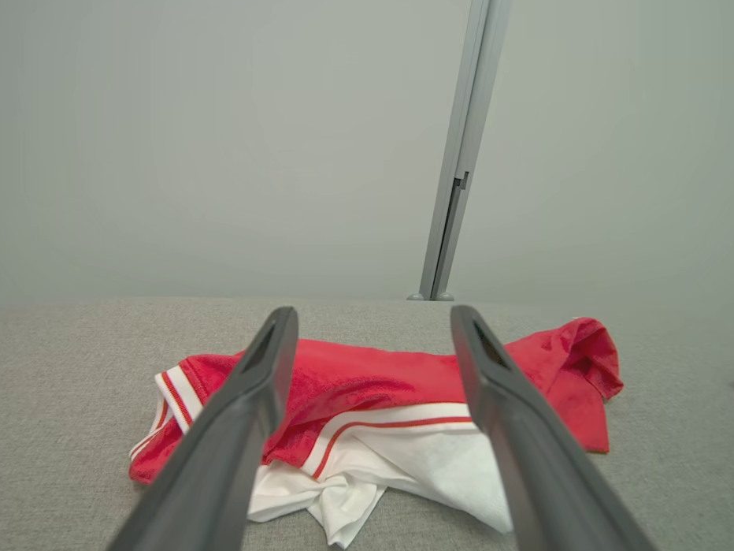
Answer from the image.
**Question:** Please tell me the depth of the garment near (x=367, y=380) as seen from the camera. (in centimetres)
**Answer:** Estimated at 23 centimetres.

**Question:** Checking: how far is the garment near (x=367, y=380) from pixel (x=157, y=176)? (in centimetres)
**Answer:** Approximately 55 centimetres.

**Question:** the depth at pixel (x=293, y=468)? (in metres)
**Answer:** I'd say 0.23 metres.

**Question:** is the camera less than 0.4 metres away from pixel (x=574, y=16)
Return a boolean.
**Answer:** false

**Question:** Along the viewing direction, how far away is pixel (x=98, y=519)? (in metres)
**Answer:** Close to 0.21 metres.

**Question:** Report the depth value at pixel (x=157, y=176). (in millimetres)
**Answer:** About 614 millimetres.

